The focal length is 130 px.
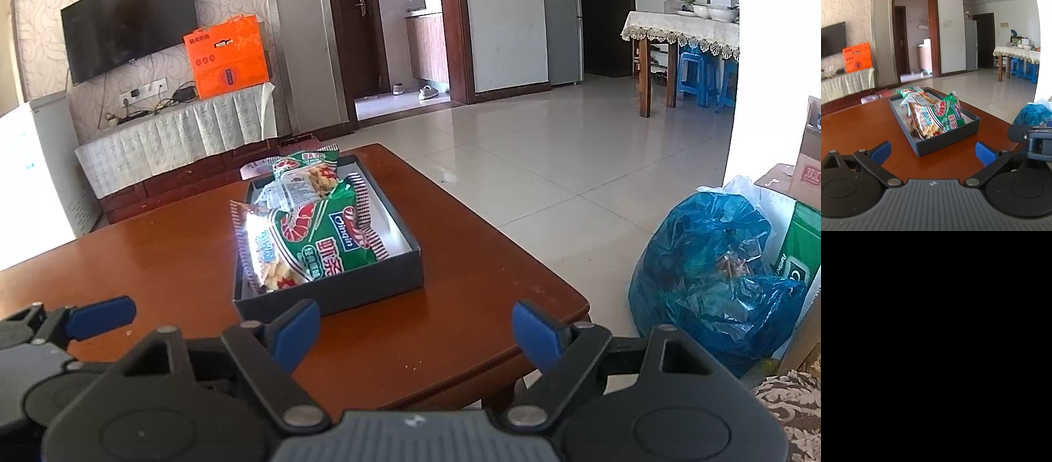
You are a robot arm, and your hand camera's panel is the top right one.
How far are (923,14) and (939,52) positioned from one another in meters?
1.809

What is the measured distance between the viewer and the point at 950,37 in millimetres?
2686

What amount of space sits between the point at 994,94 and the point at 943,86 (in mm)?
916

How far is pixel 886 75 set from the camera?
2.233m

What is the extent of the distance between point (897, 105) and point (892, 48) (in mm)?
2098

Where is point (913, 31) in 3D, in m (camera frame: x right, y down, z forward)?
(-0.655, -2.465, 3.294)

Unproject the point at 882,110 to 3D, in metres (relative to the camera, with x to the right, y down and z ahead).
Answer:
(-0.202, -0.018, 0.470)

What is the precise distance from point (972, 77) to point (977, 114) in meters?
2.672

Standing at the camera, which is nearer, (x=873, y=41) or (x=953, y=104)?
(x=953, y=104)

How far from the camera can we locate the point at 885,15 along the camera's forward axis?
170.8 centimetres

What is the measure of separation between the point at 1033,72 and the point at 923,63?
9.944ft

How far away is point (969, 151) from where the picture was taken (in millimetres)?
264

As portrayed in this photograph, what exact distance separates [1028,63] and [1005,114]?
8.075 feet

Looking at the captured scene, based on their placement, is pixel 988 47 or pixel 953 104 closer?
pixel 953 104

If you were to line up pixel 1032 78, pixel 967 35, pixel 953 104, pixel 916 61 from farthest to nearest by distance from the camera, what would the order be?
pixel 916 61
pixel 967 35
pixel 1032 78
pixel 953 104

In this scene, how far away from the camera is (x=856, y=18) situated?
1.479 metres

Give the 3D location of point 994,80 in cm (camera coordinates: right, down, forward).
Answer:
(126.8, -74.2, 259.1)

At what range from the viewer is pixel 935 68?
2.915 m

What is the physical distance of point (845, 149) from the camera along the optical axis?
10.98 inches

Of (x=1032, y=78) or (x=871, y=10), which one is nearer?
(x=871, y=10)

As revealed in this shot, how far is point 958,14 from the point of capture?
2.503 meters

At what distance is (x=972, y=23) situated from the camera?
2.846m

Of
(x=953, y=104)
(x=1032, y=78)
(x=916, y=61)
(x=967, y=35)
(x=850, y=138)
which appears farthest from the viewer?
(x=916, y=61)
